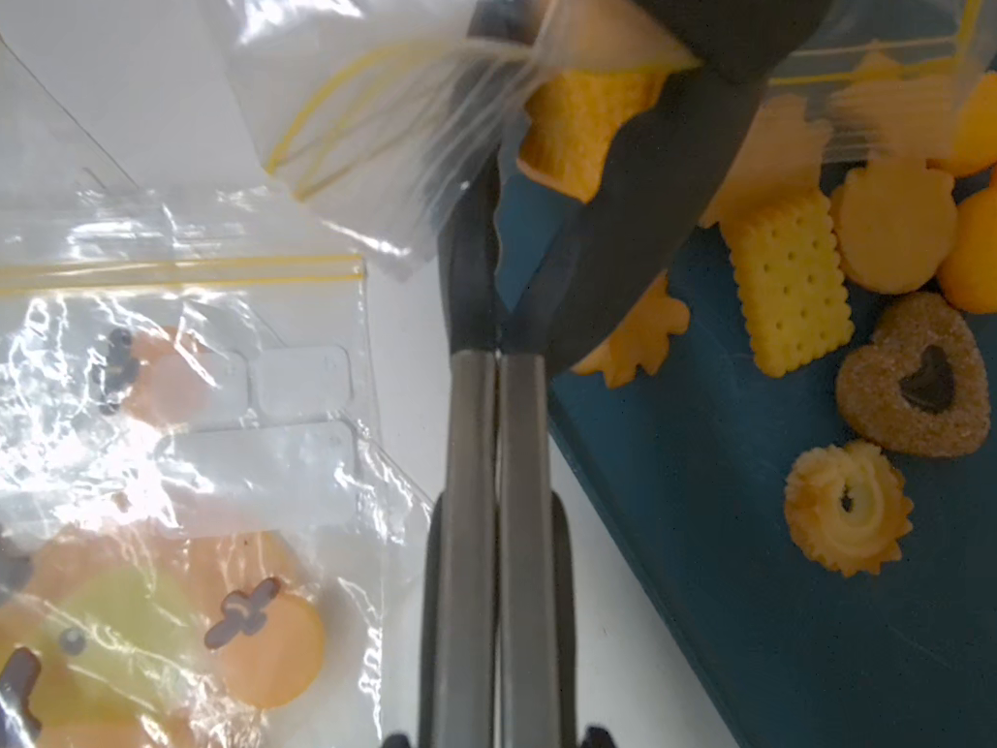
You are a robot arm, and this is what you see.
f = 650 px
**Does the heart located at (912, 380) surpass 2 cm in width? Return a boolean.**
true

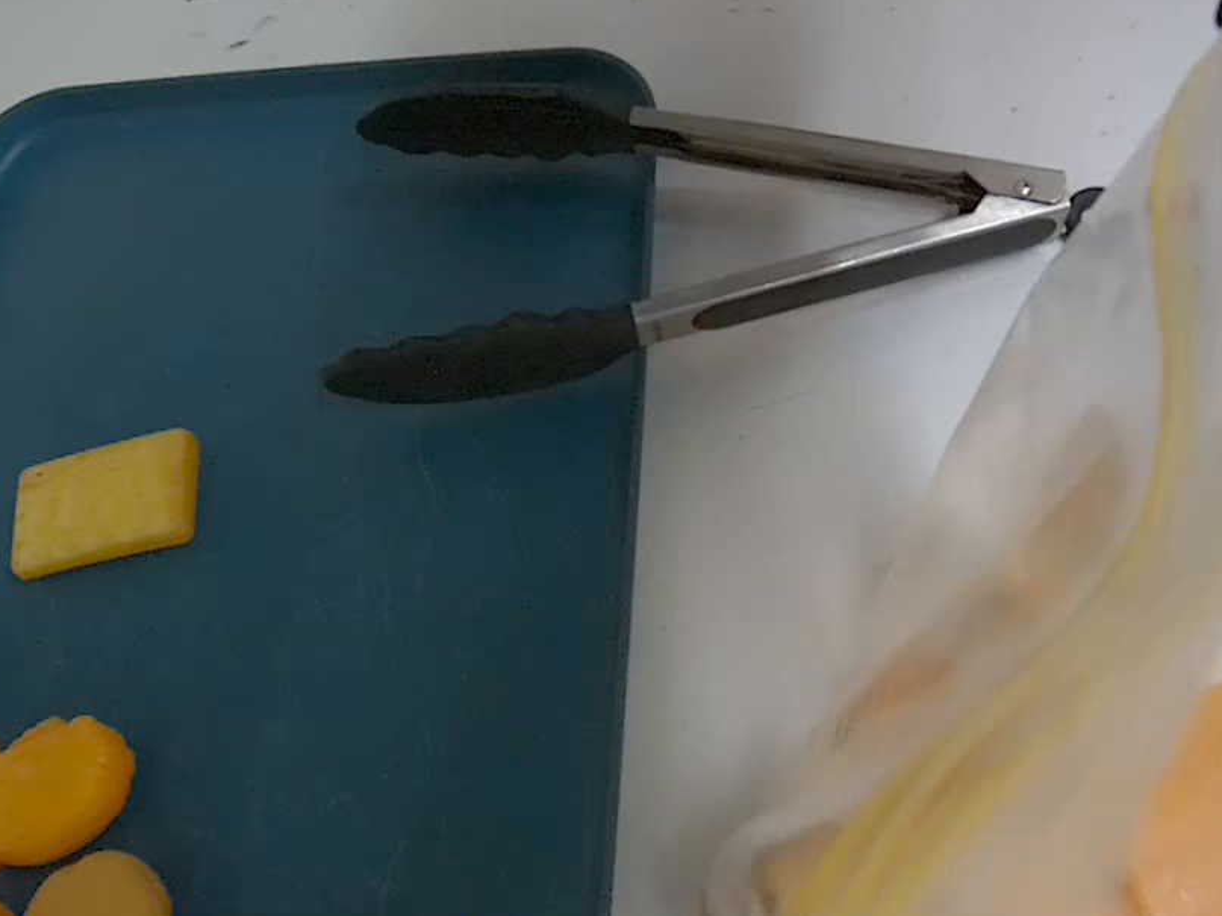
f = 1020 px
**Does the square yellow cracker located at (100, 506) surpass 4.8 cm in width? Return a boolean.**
false

